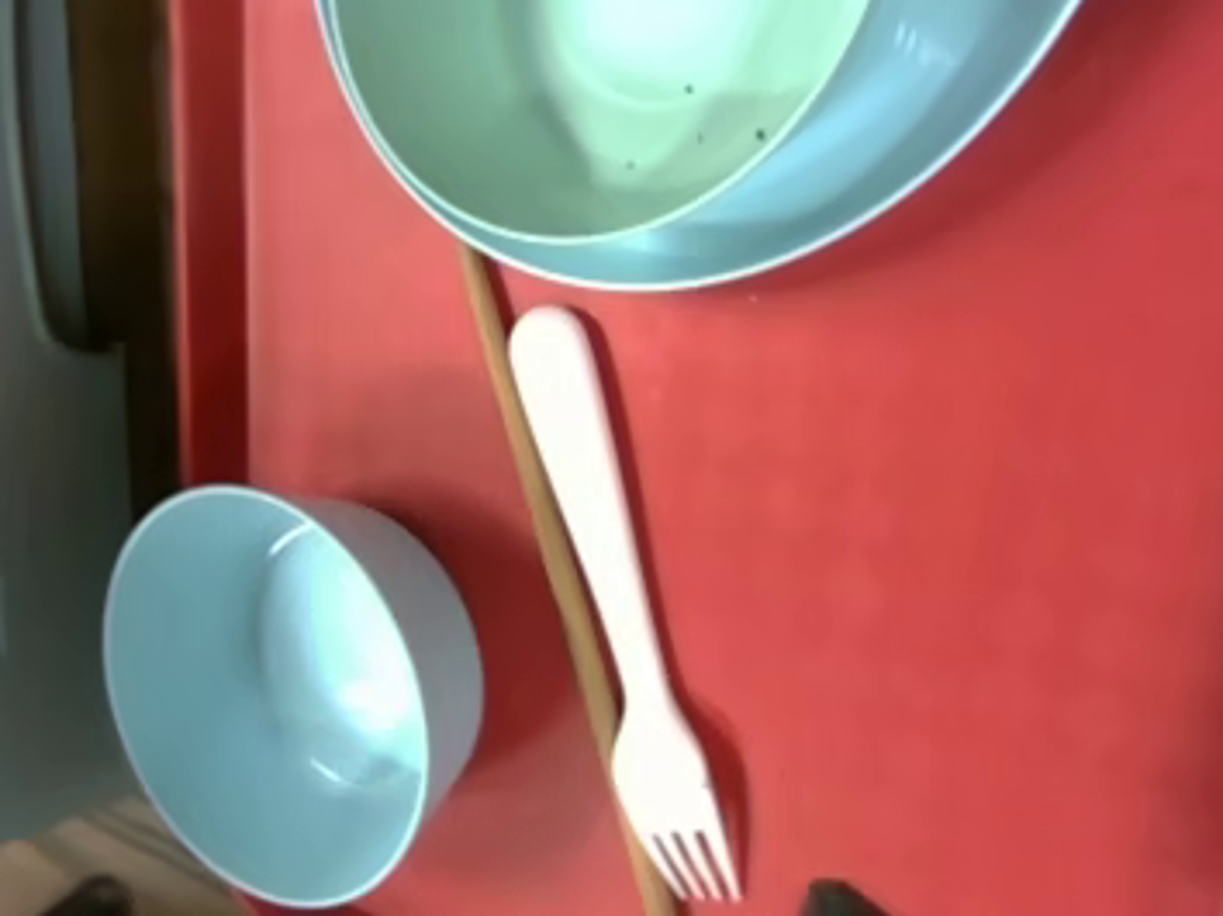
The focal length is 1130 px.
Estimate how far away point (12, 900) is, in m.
0.485
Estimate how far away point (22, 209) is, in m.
0.341
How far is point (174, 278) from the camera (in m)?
0.357
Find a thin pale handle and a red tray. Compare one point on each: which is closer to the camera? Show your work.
Thin pale handle: pixel (551, 347), depth ~ 27.9 cm
Red tray: pixel (1048, 447), depth ~ 22.9 cm
Compare the depths: 22.9 < 27.9
Closer to the camera: red tray
